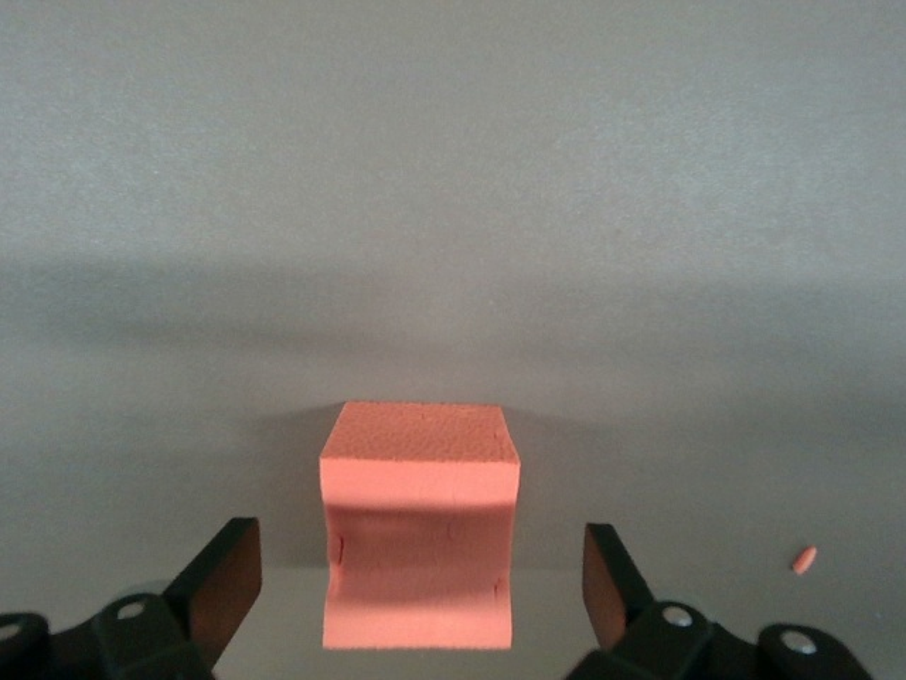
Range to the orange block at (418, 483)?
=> About 157 mm.
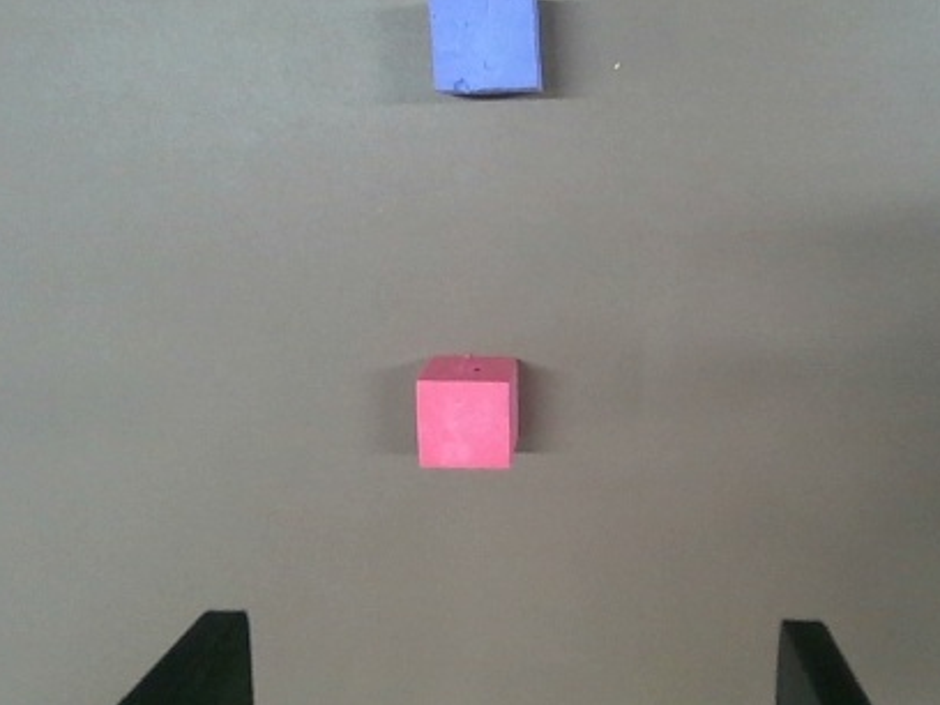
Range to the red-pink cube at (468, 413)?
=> About 573 mm.
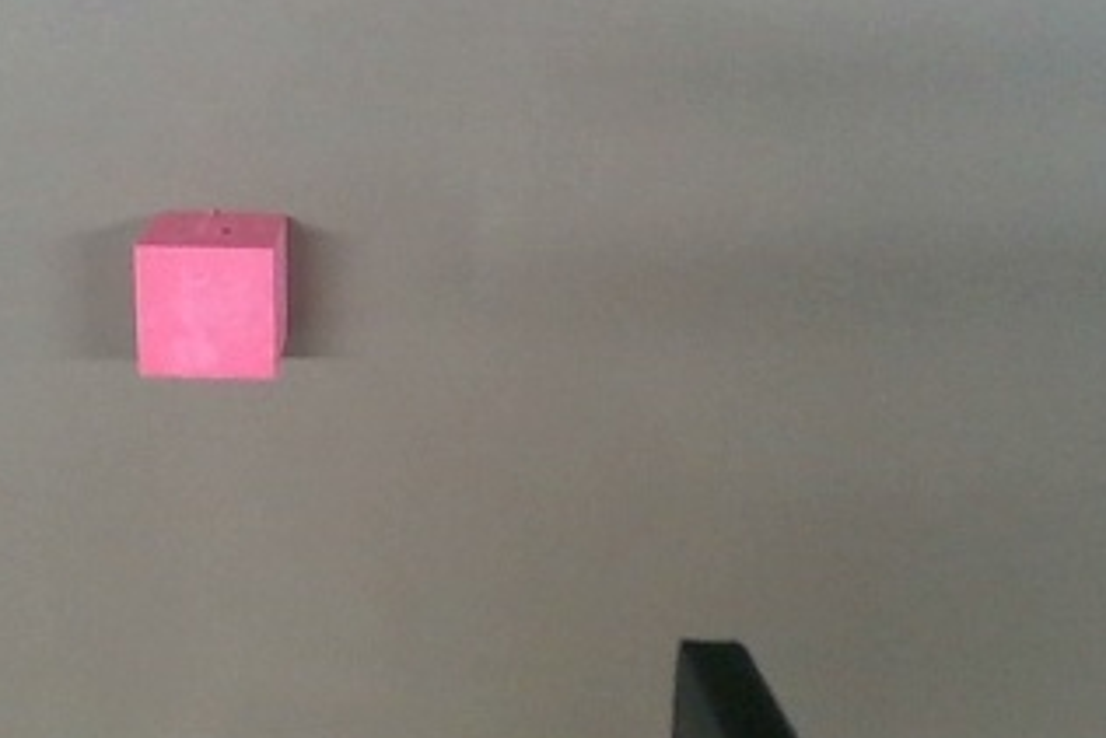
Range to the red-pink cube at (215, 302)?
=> About 581 mm.
